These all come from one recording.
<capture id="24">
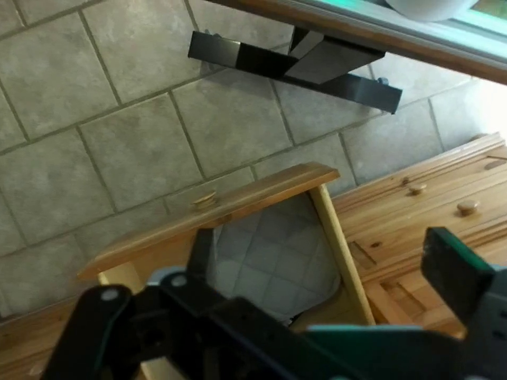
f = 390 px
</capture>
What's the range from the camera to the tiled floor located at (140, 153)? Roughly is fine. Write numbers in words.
Forty-seven inches
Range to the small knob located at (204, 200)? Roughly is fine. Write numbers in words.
Twenty-three inches
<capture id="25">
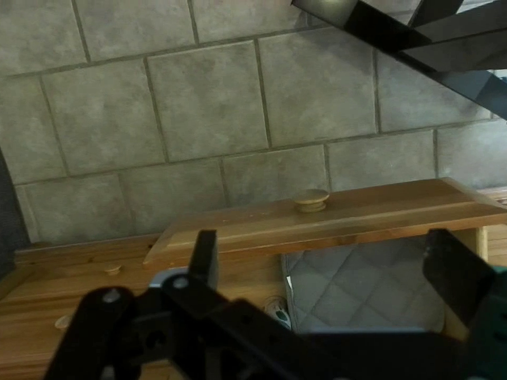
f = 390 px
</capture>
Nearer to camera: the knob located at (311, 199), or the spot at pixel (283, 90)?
The knob located at (311, 199)
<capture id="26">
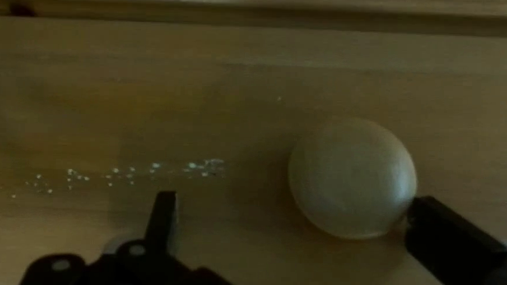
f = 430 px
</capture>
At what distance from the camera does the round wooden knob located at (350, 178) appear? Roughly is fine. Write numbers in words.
Six inches
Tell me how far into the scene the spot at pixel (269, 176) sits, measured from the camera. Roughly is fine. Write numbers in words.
Seven inches
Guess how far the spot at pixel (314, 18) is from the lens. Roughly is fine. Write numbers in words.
Nine inches
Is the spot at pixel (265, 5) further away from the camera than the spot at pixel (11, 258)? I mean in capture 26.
Yes
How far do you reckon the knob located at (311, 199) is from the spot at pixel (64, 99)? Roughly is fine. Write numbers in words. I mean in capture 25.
Thirty-six inches
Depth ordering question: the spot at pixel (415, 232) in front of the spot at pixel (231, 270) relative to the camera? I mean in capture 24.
No
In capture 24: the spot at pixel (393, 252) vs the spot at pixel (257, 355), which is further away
The spot at pixel (393, 252)
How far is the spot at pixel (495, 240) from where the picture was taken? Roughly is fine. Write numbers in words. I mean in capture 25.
Thirty-two inches
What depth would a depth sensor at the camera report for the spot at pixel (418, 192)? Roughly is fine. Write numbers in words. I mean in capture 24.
Forty inches
